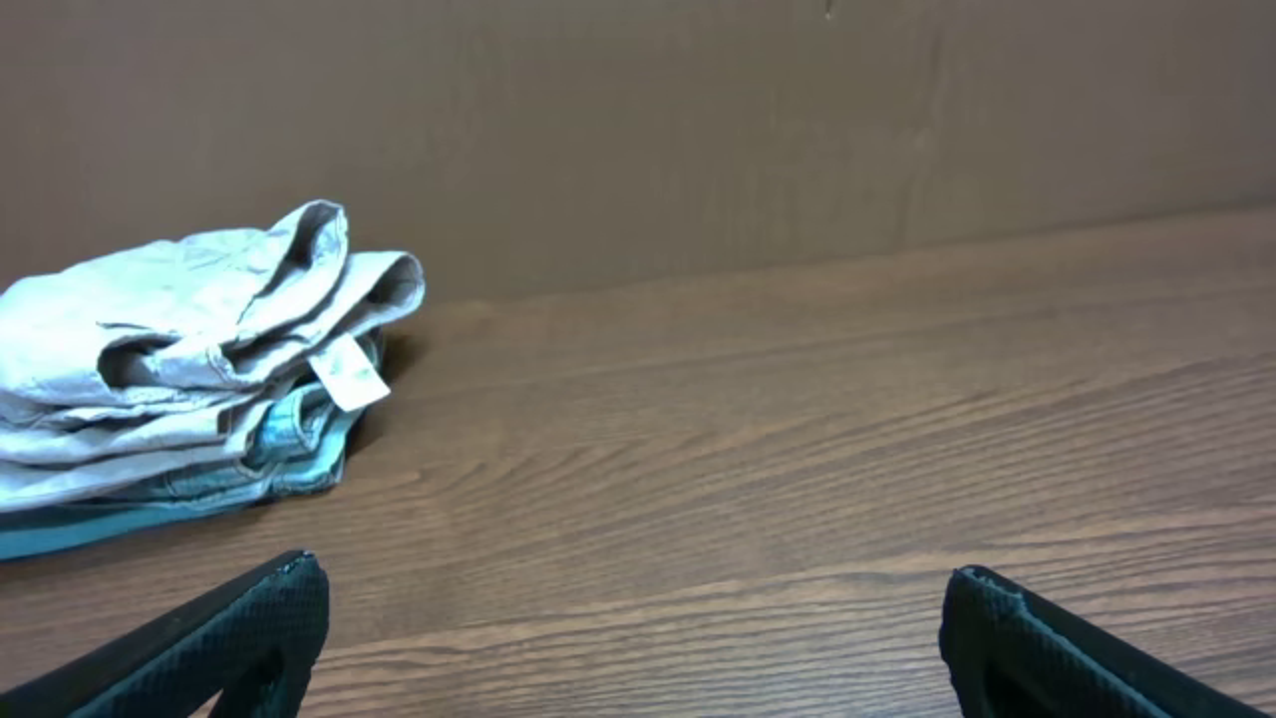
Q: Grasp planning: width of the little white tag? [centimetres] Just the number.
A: 3.2
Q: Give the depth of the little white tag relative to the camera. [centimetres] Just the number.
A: 40.4
